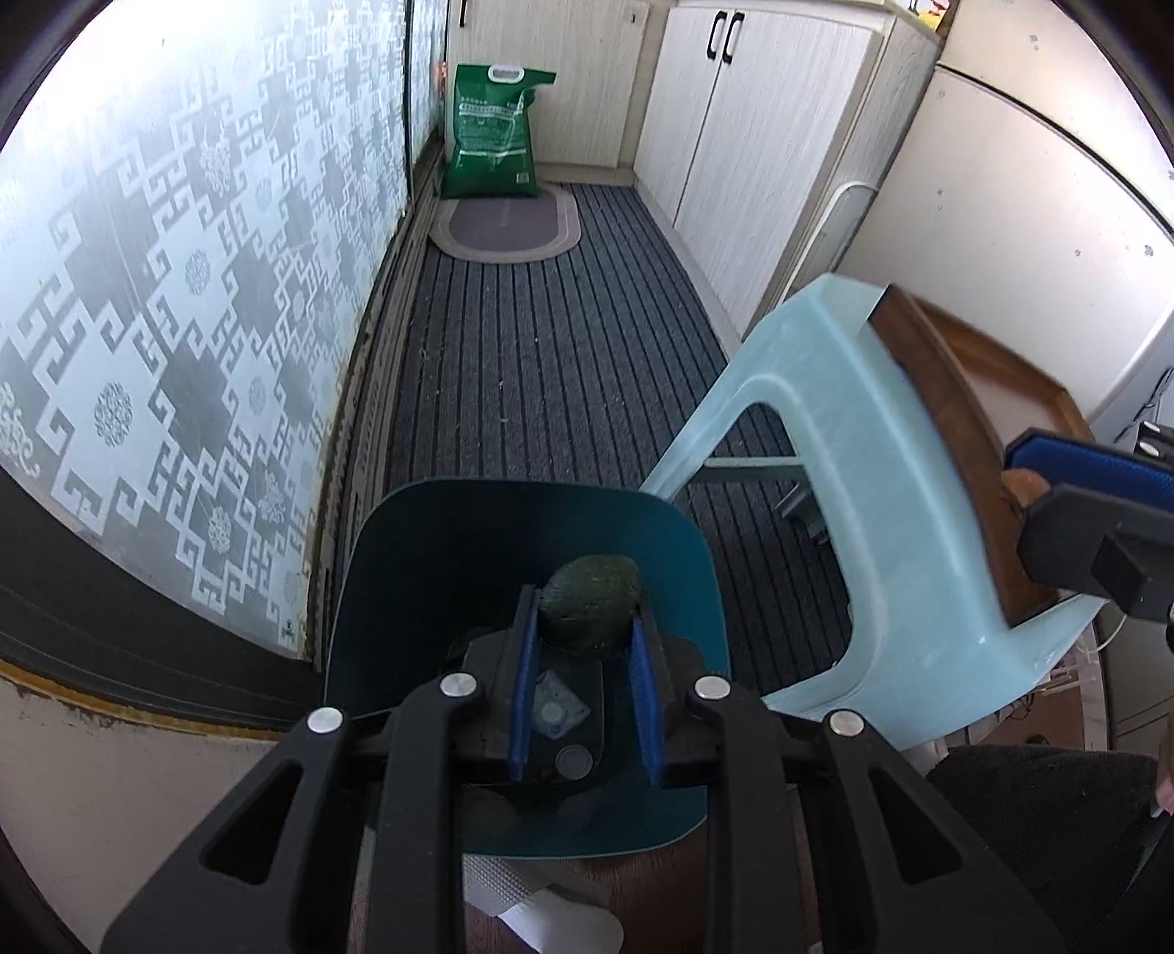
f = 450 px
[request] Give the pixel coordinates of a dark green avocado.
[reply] (591, 588)
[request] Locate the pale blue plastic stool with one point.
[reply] (844, 470)
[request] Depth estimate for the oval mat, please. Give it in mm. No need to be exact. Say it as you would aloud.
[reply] nine hundred seventy-four millimetres
